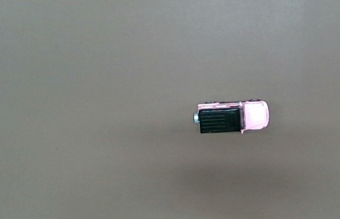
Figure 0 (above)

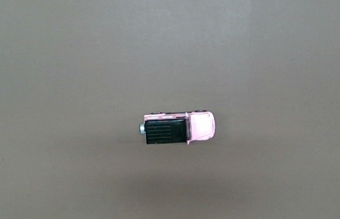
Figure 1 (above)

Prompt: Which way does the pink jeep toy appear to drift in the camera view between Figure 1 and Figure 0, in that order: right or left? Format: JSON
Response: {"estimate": "right"}

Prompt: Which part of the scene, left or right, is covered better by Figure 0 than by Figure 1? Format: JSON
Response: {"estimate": "left"}

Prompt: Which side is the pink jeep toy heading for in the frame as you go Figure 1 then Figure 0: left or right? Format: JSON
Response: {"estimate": "right"}

